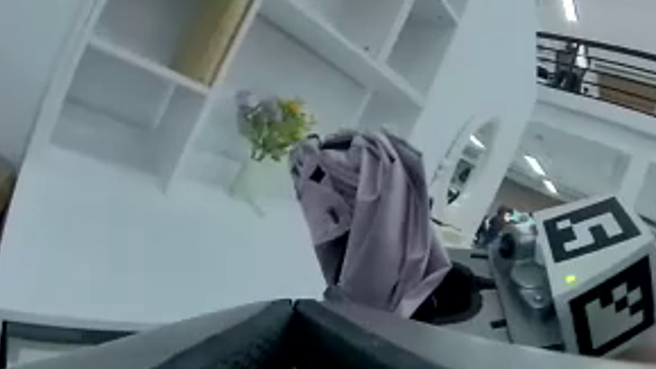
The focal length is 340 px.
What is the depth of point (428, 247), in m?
0.176
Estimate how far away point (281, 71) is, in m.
1.065
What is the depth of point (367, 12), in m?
1.034
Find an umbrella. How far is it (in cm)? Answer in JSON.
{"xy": [374, 218], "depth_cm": 16.8}
